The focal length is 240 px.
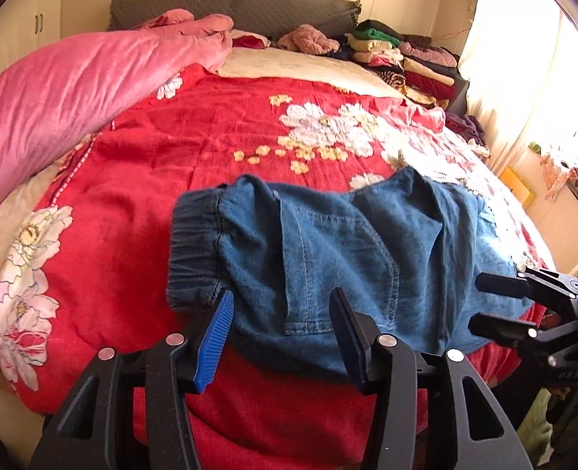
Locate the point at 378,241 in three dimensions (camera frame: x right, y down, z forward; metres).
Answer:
(0.080, 0.006, 0.203)

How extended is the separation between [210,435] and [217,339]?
9.5 cm

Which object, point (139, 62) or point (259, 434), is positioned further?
point (139, 62)

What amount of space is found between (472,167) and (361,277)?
0.501 metres

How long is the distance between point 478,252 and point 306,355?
0.283m

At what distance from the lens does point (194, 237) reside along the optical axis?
0.472ft

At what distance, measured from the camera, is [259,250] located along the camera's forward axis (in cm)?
15.1

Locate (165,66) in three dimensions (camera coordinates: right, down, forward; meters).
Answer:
(-0.283, -0.397, 0.404)

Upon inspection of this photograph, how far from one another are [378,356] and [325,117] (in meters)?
0.418

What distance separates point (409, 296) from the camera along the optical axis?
0.182 meters

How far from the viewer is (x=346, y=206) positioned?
0.214 meters

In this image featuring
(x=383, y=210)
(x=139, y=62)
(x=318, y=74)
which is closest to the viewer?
(x=383, y=210)

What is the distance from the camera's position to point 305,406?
13.4 cm

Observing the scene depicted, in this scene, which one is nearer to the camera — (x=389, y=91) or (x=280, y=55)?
(x=389, y=91)

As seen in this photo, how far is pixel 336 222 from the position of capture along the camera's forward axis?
20.9cm

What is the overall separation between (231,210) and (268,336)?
82mm

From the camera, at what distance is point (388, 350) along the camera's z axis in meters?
0.069

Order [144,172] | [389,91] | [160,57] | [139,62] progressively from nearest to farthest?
1. [144,172]
2. [139,62]
3. [160,57]
4. [389,91]

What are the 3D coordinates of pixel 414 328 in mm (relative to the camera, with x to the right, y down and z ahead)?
(106, 78, 171)

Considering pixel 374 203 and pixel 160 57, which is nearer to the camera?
pixel 374 203

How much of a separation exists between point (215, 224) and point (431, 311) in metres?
0.198

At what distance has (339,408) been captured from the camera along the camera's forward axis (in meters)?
0.138

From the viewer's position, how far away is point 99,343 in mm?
116
